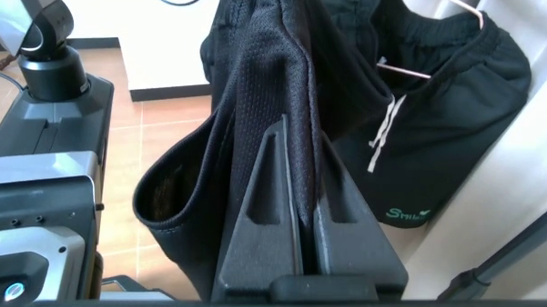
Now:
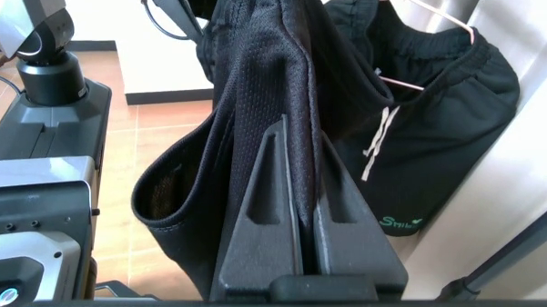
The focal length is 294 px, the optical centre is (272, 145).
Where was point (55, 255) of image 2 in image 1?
[59, 250]
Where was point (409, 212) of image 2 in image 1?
[416, 203]
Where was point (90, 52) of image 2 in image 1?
[94, 49]
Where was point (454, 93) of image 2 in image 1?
[462, 80]
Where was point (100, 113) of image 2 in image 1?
[102, 107]
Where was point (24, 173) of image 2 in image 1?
[27, 168]
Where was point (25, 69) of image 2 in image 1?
[27, 65]
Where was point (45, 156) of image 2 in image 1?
[48, 152]
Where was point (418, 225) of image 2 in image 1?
[426, 217]
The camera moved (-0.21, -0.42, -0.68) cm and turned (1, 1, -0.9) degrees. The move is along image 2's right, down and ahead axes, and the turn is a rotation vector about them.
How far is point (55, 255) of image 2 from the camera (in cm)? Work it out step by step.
Same point in image 1: (59, 250)
Lens distortion: small
Without the rotation = (59, 250) rotated by (-1, -1, 0.9) degrees = (48, 254)
Shift in x = 48 - 55 = -7 px, too small to triangulate
Depth ≈ 32.7 cm
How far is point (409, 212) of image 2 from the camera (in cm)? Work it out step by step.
Same point in image 1: (416, 203)
Lens distortion: small
Without the rotation = (416, 203) rotated by (-1, -1, 0.9) degrees = (409, 210)
Shift in y = 210 - 212 = -2 px, too small to triangulate
Depth ≈ 61.6 cm
